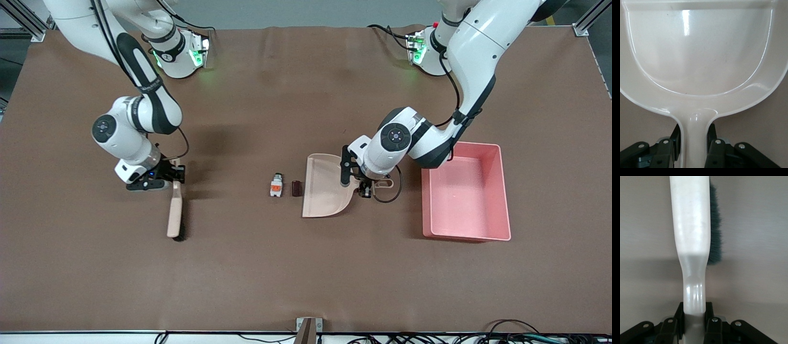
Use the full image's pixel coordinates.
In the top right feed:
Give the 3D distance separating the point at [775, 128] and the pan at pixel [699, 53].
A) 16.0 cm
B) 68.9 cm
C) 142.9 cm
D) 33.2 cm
A)
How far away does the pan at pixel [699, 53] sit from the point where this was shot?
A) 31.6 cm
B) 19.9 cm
B)
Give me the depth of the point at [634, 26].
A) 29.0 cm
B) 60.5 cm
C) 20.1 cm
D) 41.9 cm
C)
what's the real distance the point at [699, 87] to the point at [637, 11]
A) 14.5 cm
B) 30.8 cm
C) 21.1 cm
A)
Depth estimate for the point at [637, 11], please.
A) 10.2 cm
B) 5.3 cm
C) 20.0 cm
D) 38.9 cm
C)
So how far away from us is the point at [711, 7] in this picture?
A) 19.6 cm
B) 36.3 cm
A)
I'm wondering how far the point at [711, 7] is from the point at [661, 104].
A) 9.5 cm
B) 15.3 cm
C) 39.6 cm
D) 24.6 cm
B)
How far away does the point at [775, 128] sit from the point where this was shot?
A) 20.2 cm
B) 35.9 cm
A)
